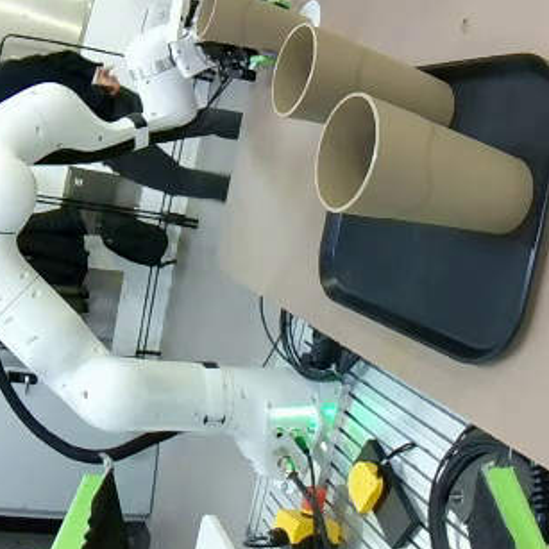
Tell me how wide the tan tumbler at x=390, y=163 is. [mm] Reply in plain English.
In reality, the tan tumbler at x=390, y=163 is 72 mm wide.
Compare the depth of the tan tumbler at x=390, y=163 and the cup at x=235, y=16; which is closer to the camera? Reply in plain English.
Weighing the tan tumbler at x=390, y=163 against the cup at x=235, y=16 for camera distance, the nearer is the tan tumbler.
How far is the black tray at x=449, y=288 from me, looking through this camera? [mm] Reply in plain English.
The camera's distance to the black tray at x=449, y=288 comes out to 571 mm.
